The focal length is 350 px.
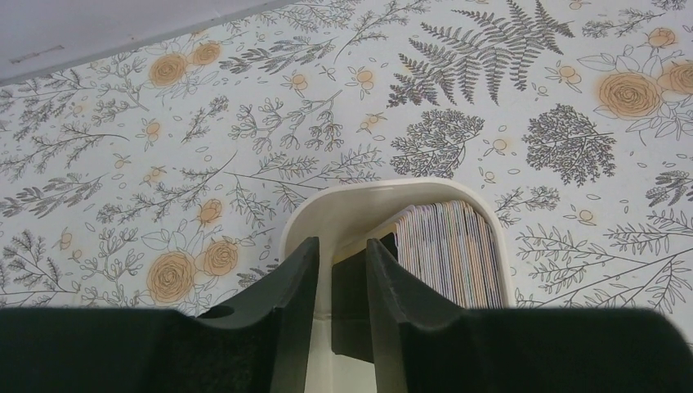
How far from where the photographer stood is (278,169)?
0.276 metres

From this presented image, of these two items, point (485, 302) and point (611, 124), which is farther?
point (611, 124)

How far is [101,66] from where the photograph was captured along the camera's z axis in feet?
1.158

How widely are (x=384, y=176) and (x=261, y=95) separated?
0.134 metres

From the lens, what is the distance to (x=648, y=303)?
20.3 cm

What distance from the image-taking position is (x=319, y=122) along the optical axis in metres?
0.285

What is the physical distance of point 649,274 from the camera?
20.8 centimetres

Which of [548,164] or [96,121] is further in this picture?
[96,121]

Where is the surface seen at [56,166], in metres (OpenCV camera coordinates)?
(-0.266, -0.031, 0.317)

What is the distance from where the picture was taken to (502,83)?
0.270 meters

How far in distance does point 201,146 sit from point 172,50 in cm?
12.4

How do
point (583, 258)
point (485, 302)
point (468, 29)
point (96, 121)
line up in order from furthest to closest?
point (96, 121) > point (468, 29) > point (583, 258) > point (485, 302)

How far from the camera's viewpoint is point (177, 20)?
353 millimetres

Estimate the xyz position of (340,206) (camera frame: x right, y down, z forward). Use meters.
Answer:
(-0.004, 0.003, 0.178)

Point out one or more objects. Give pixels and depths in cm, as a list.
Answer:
- black card (350, 304): 19.6 cm

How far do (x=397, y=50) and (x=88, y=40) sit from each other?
0.318 metres

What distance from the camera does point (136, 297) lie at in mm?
259

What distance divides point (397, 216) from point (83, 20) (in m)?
0.376
